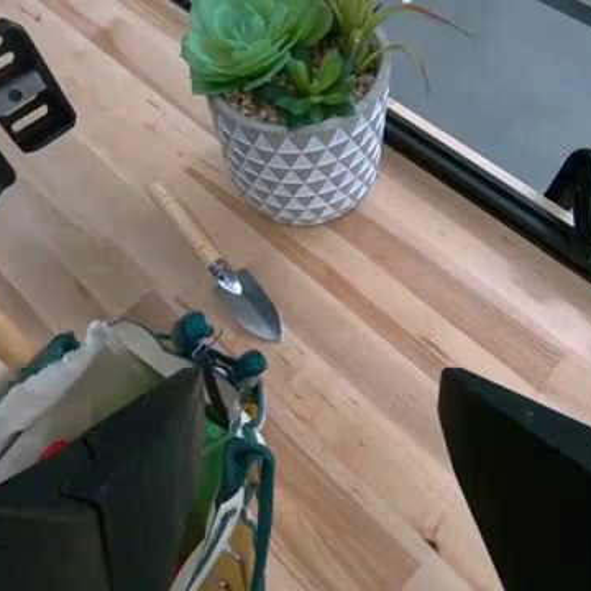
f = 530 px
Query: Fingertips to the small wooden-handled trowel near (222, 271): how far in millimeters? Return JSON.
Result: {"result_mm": 338}
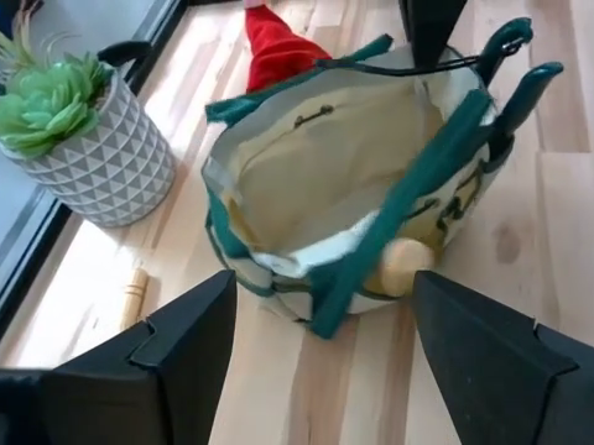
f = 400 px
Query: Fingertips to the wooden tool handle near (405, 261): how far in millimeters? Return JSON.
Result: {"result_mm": 113}
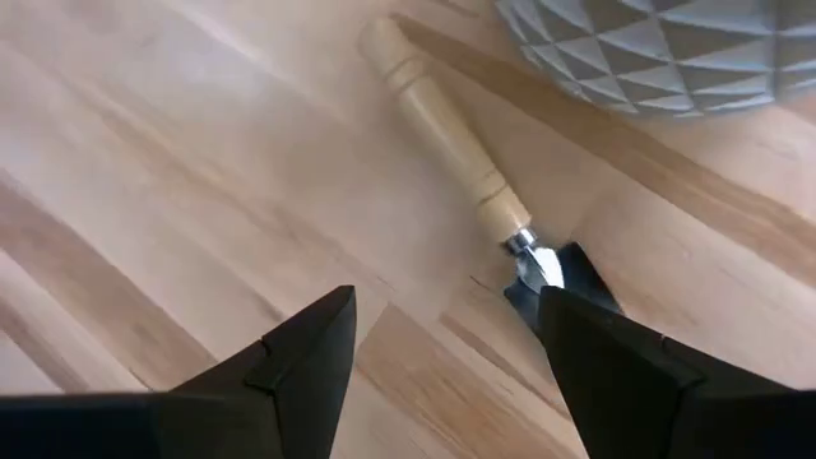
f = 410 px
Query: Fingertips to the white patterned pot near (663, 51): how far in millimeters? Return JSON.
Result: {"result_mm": 73}
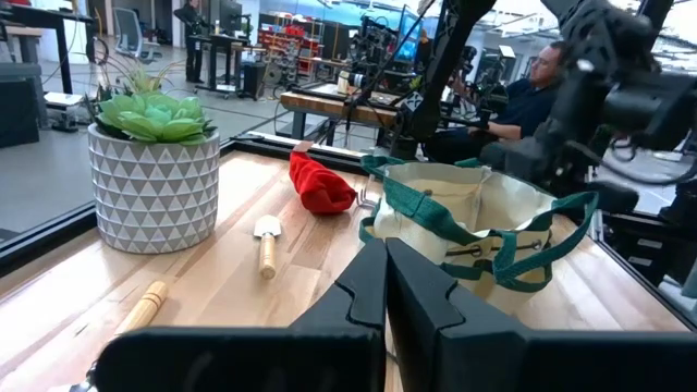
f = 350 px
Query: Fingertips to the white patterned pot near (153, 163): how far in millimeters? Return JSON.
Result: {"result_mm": 327}
